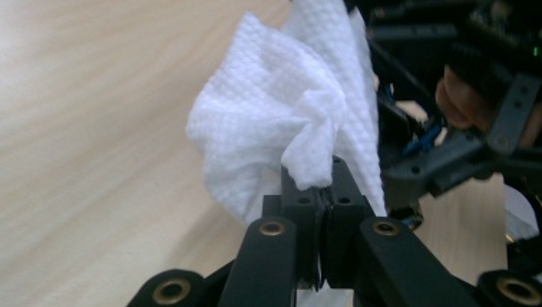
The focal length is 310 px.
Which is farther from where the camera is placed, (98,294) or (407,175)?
(98,294)

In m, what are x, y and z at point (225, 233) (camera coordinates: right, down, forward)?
(-0.029, 0.051, 0.199)

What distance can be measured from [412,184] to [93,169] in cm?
17.9

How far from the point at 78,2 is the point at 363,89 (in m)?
0.277

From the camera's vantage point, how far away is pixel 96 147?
201 millimetres

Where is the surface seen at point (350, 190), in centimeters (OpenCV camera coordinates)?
(2.1, 1.0, 8.1)

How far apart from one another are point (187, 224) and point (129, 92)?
0.372 feet

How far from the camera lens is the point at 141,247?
175 millimetres

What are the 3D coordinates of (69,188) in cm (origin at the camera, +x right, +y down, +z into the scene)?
(-11.5, 2.0, 18.0)

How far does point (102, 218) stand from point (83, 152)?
1.84 inches

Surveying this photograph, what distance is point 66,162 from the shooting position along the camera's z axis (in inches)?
7.41

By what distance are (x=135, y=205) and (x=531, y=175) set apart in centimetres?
19.7

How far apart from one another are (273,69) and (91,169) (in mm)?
140

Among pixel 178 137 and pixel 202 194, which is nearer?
pixel 202 194

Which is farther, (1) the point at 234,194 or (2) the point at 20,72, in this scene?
(2) the point at 20,72

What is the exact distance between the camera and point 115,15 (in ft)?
0.925

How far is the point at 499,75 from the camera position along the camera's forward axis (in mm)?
139

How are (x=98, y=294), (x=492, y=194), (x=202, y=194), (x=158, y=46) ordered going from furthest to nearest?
1. (x=492, y=194)
2. (x=158, y=46)
3. (x=202, y=194)
4. (x=98, y=294)

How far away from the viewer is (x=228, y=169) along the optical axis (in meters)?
0.111

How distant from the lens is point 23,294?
0.476 ft

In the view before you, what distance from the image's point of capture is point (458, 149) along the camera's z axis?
116 millimetres

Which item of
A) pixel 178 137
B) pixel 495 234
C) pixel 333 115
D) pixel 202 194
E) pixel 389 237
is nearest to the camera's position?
pixel 389 237

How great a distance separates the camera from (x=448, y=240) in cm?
27.1
